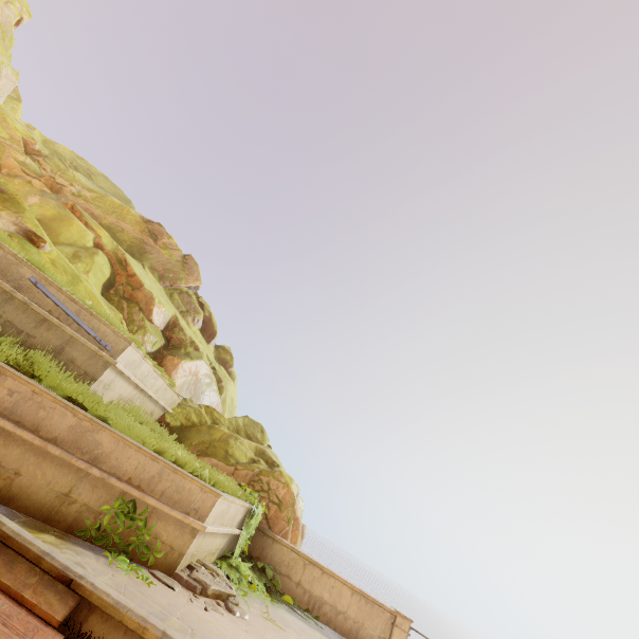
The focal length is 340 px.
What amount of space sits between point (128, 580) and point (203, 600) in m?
1.55

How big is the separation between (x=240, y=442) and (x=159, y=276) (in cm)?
1065

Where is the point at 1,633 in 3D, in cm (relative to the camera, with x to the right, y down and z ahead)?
(-305, 299, 329)

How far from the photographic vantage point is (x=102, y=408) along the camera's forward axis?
584cm

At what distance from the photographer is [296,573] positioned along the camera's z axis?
30.4 ft

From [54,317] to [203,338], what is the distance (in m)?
13.7

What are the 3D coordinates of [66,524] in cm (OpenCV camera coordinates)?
(-372, 298, 499)

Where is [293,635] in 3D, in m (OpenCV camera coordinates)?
(-0.52, 6.12, 6.72)

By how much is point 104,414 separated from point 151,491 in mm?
1513

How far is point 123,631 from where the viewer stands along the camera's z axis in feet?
13.0

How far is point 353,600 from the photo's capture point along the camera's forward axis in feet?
30.4

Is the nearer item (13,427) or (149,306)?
(13,427)

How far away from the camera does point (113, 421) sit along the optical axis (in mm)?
5971

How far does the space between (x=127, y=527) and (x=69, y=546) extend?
867mm

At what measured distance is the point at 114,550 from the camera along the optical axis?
5238 millimetres

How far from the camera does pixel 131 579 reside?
485 cm

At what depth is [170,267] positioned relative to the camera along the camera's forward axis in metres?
18.6

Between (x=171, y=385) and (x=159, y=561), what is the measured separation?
5910 millimetres

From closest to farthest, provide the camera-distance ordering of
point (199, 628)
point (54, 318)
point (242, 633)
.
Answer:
point (199, 628) → point (242, 633) → point (54, 318)

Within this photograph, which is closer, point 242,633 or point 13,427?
point 13,427

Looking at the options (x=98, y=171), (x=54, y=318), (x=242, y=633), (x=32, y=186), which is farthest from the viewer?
(x=98, y=171)

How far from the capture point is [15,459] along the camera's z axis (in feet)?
15.6

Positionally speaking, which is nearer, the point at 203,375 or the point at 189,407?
the point at 189,407
